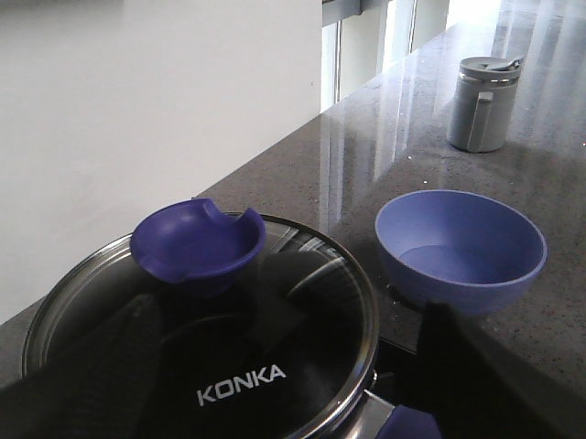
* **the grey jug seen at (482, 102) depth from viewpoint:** 62.9 centimetres
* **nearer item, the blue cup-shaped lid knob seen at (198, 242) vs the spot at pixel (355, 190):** The blue cup-shaped lid knob seen at (198, 242)
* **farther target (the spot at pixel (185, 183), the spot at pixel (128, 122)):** The spot at pixel (185, 183)
